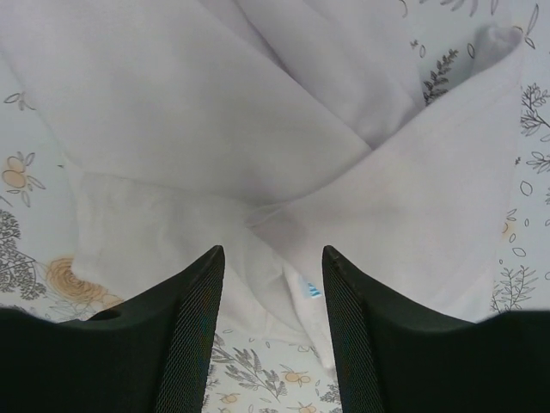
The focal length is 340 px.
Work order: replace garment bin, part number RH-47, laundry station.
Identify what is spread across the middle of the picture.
A crumpled piece of fabric, likely clothing

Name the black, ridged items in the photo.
Gripper fingers

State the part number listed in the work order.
RH-47

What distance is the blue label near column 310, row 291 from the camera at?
The estimated depth of the blue label near column 310, row 291 from the camera is 8.8 inches.

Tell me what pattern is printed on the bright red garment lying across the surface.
The garment lying across the surface is white, not bright red, and it looks plain.

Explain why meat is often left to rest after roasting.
Resting lets the juices settle so less runs out when the meat is cut.

